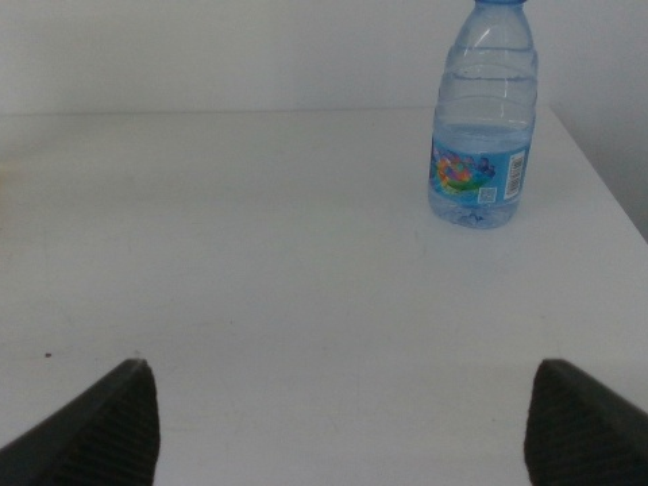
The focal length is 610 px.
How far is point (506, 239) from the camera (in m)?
0.427
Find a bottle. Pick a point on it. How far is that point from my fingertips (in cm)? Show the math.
Where the fingertips would meet: pixel (344, 404), depth ~ 11.9 cm
Bottle: pixel (486, 105), depth ~ 38.8 cm
Forward = object depth - fingertip depth = 38.8 - 11.9 = 26.9 cm
Right of the fingertips ~ 10.5 cm
Down from the fingertips ~ -11.8 cm
Straight-line distance = sqrt(forward**2 + right**2 + down**2) = sqrt(26.9**2 + 10.5**2 + (-11.8)**2) = 31.2 cm
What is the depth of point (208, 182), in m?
0.503
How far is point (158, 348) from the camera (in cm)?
34.8
